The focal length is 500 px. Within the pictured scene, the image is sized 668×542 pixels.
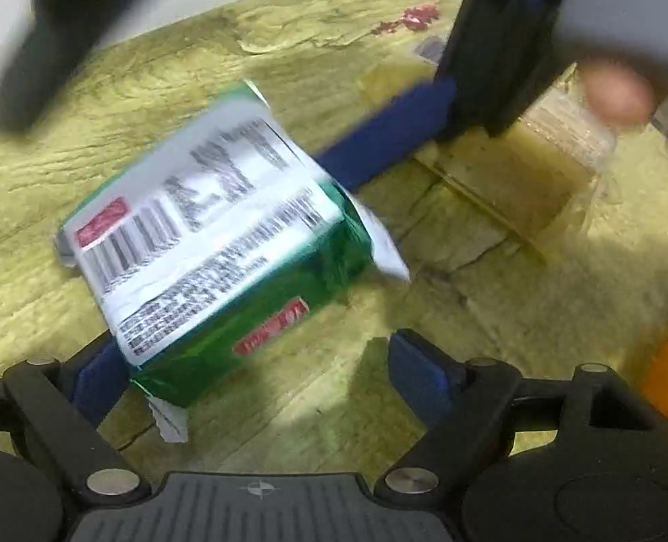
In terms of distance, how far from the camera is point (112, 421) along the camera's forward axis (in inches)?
5.72

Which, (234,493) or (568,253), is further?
(568,253)

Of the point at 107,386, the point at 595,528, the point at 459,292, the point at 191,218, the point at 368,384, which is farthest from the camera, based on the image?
the point at 459,292

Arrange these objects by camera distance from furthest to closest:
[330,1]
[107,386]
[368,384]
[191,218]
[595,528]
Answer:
[330,1] > [368,384] > [191,218] > [107,386] > [595,528]

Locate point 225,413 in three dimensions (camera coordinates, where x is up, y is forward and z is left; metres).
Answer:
(-0.046, 0.154, 0.033)

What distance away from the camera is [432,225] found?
0.206m

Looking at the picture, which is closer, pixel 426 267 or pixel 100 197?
pixel 100 197

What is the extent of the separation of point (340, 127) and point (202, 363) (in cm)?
13.5

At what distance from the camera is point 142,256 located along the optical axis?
13.7 cm

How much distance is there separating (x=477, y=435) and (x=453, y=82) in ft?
0.333

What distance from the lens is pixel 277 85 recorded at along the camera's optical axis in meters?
0.237

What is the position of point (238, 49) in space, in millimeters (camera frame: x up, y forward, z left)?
(118, 248, 49)

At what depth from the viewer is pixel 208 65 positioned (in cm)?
23.8

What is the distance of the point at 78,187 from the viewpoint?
188mm

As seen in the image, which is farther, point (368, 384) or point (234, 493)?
point (368, 384)

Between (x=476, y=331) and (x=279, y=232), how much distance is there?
9.0 cm

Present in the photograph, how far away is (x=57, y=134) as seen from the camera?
7.91 inches

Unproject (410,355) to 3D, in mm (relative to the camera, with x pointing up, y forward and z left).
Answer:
(-22, 128, -20)

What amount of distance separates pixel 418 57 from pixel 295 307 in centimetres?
11.7

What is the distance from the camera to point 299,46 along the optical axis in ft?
0.842

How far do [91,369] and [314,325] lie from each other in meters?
0.083

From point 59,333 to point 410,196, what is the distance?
0.148m

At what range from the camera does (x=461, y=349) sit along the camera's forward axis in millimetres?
179
